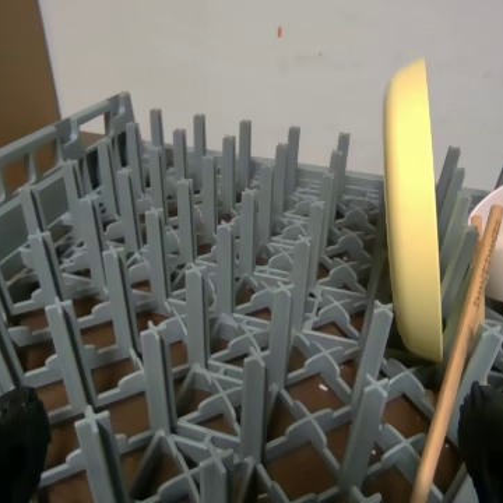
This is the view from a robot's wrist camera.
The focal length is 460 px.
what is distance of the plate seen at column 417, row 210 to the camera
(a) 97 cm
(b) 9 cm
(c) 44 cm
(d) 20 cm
d
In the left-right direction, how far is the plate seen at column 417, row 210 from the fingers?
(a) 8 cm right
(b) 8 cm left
a
